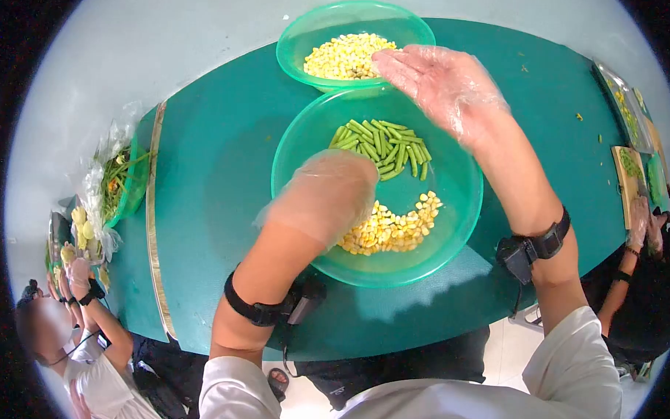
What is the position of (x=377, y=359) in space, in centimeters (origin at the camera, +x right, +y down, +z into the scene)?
(7.6, 28.3, 35.2)

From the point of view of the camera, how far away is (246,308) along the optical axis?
204 mm

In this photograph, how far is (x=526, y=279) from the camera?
0.645 ft

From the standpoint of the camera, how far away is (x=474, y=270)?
268mm

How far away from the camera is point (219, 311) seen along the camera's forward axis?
0.218 metres

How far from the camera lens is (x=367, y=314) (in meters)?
0.276

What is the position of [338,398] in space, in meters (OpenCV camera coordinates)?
(-0.001, 0.397, 0.352)

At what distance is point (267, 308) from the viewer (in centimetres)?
20.7

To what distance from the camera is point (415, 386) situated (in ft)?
1.008

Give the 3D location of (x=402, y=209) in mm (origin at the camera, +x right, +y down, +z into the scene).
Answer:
(91, 0, 293)

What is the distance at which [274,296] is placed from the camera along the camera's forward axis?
0.656 feet

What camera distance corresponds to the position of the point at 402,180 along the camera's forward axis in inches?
11.71
